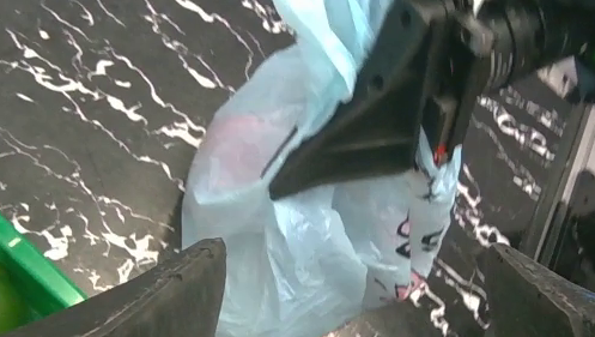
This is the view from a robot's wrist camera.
The spot at (485, 118) and the spot at (182, 89): which one is nearer to the camera? The spot at (182, 89)
Is the gap between the camera and the spot at (107, 6) smaller than 30 centimetres? No
Tell me the distance from the camera to the spot at (586, 274). Roughly is fine. Write numbers in words. Fifty-one centimetres
How far off is the spot at (502, 22) from whoever took this picture? Roughly is fine. Write numbers in words. Twenty-six centimetres
